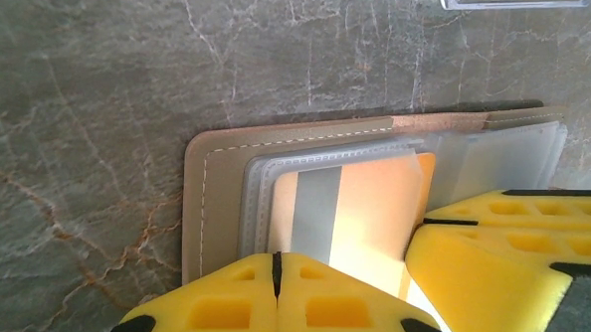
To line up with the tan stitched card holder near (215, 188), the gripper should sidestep left.
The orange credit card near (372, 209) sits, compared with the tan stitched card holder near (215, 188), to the right in the photo.
